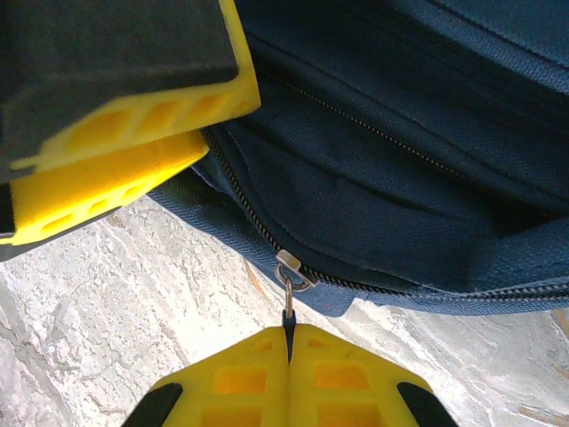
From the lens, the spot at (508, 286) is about 4 in away.
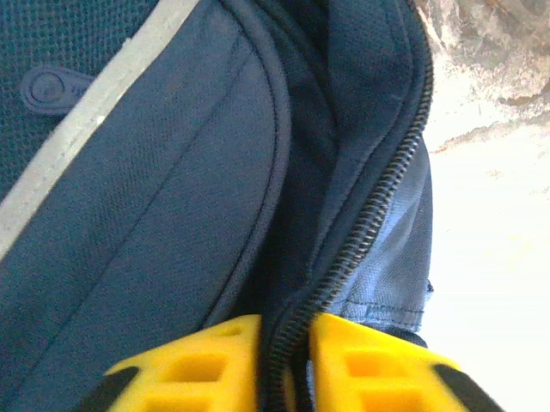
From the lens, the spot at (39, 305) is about 3 in away.
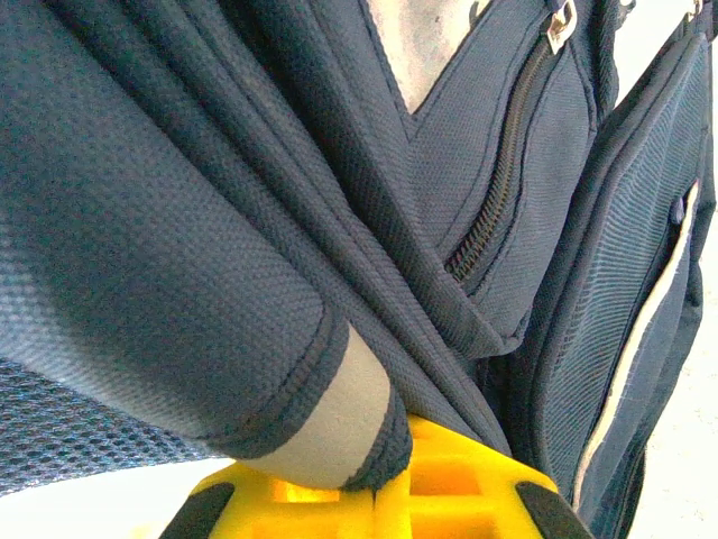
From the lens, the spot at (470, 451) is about 3 in away.
